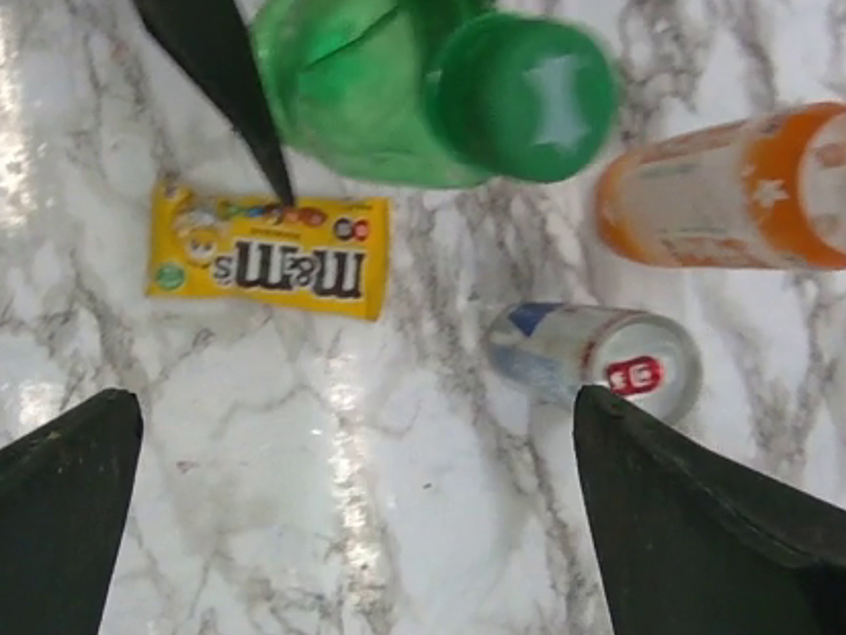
**Question:** Of the green bottle at (402, 80) or the orange bottle at (820, 183), which one would someone be wrong to call the one on the right in this photo?
**Answer:** the green bottle

**Question:** To list the green bottle at (402, 80) ahead of the orange bottle at (820, 183) when naming things across the image from one edge to the other, which edge, left or right, do you begin at?
**Answer:** left

